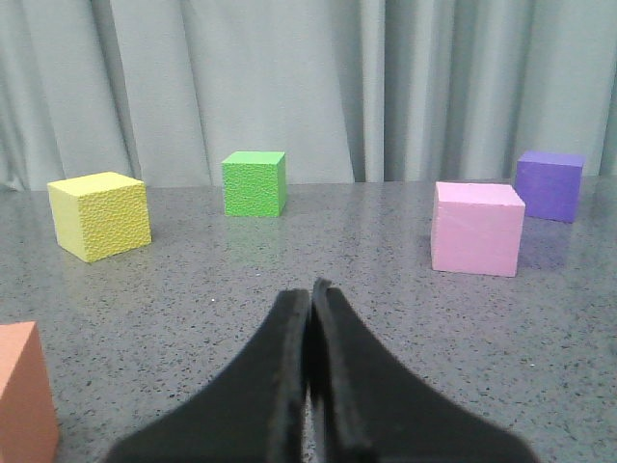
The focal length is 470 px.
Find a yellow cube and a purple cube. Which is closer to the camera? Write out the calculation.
Yellow cube: at (99, 209), depth ≈ 40.1 cm
Purple cube: at (547, 182), depth ≈ 49.1 cm
Compare the depths: 40.1 < 49.1
Closer to the camera: yellow cube
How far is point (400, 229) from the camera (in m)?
0.476
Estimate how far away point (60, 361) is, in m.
0.276
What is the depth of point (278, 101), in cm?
62.4
